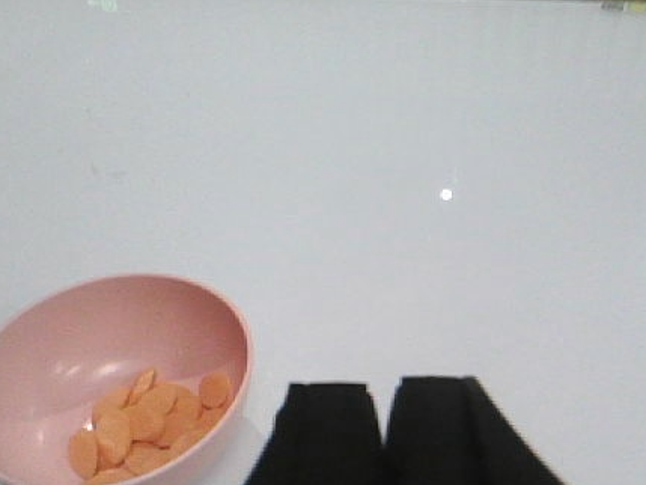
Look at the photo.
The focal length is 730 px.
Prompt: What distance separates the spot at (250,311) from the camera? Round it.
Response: Approximately 47cm.

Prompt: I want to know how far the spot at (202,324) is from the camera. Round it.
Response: Approximately 41cm.

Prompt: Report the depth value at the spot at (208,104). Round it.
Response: Approximately 67cm.

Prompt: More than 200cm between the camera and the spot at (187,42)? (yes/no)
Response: No.

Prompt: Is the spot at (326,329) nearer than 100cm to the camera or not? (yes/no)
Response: Yes.

